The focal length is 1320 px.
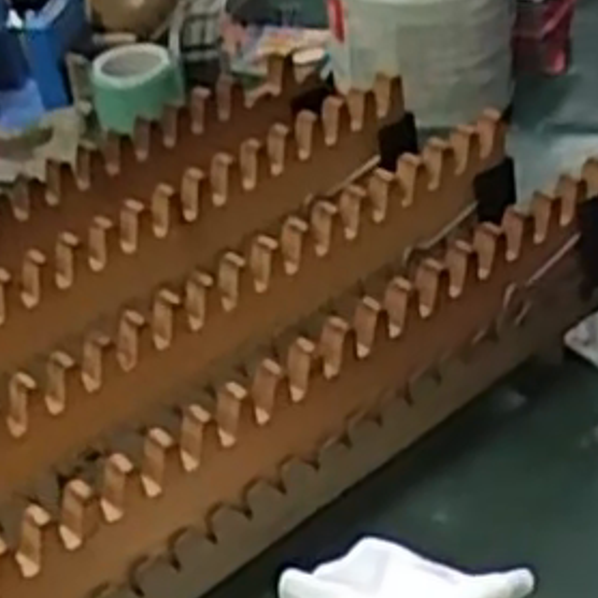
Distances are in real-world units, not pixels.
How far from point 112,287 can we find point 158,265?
0.064ft

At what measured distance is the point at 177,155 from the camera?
553 mm

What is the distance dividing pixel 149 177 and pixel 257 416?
16.8 centimetres

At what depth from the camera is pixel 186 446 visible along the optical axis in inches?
15.69

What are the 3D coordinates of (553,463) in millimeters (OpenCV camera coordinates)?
(93, 60, 475)

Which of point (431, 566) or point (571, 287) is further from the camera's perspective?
point (571, 287)

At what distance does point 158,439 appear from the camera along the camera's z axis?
39.0 cm

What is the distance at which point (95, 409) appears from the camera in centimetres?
43.7

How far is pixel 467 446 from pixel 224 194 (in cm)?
13.5

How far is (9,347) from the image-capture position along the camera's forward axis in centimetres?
47.6

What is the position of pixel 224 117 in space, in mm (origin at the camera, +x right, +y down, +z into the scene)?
(-30, -75, 572)

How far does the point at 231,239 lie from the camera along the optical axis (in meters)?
0.524

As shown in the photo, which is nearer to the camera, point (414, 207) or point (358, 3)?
point (414, 207)

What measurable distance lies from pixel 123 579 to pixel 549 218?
0.646ft

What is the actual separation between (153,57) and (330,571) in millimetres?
309

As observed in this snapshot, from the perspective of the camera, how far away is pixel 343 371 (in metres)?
0.427

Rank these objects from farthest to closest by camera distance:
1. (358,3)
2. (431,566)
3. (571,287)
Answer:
(358,3) → (571,287) → (431,566)

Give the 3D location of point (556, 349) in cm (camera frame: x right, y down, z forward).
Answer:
(10.0, 1.9, 51.2)

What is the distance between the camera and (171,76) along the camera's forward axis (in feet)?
1.976

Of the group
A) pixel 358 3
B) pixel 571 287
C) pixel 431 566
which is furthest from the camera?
pixel 358 3

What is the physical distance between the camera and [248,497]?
420 millimetres

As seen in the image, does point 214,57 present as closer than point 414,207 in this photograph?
No

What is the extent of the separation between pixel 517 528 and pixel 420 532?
0.034m
